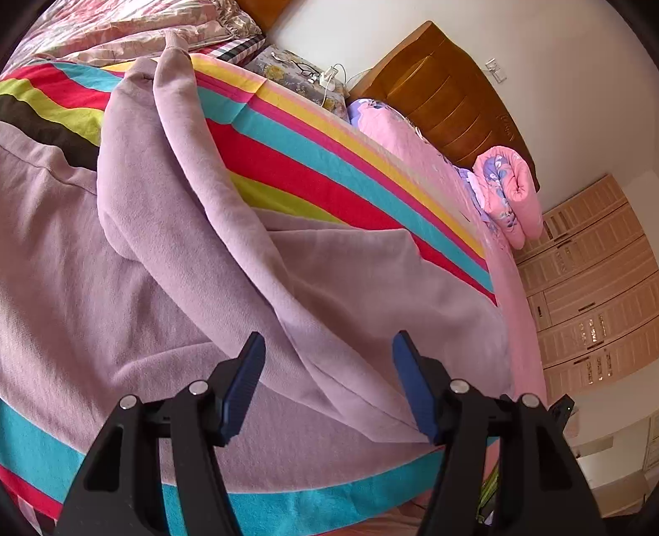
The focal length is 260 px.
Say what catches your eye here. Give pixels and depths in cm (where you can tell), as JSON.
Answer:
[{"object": "rolled pink quilt", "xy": [509, 193], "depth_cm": 120.9}, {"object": "wardrobe", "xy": [595, 282]}, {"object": "charger", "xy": [331, 73], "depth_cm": 103.1}, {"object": "wooden headboard", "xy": [449, 89], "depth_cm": 110.3}, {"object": "bright striped blanket", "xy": [314, 164], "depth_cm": 32.3}]

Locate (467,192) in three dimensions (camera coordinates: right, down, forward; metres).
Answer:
(0.822, -0.451, 1.350)

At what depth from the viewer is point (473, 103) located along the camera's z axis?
3.835 feet

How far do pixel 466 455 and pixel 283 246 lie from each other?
0.200 m

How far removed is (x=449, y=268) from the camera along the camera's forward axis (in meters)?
0.453

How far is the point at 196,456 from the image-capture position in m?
0.044

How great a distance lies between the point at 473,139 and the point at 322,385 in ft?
5.945

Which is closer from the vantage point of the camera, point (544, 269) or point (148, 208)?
point (148, 208)

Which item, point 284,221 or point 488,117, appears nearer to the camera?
point 284,221

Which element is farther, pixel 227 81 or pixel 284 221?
pixel 227 81

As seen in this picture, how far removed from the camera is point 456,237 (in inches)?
21.68

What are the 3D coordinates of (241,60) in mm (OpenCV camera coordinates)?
(-361, -849, 759)

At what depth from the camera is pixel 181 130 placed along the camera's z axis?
13.5 cm

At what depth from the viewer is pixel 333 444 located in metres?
0.183

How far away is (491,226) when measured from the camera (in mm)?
1368

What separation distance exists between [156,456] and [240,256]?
0.120 metres

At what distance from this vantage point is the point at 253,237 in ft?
0.514

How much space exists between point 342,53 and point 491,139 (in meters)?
1.128
